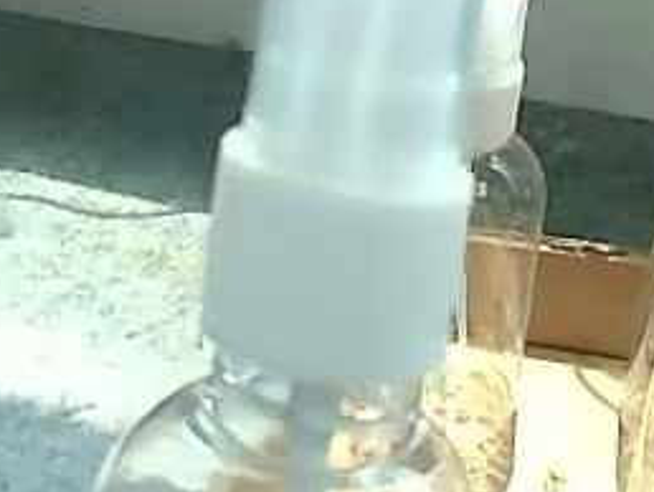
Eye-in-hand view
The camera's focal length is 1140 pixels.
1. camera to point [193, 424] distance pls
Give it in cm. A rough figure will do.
11 cm
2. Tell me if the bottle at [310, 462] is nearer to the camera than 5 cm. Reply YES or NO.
NO
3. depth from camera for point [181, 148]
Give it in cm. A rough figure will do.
46 cm
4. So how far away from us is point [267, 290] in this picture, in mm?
96 mm
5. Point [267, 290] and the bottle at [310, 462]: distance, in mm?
20 mm
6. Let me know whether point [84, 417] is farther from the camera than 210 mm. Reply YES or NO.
YES
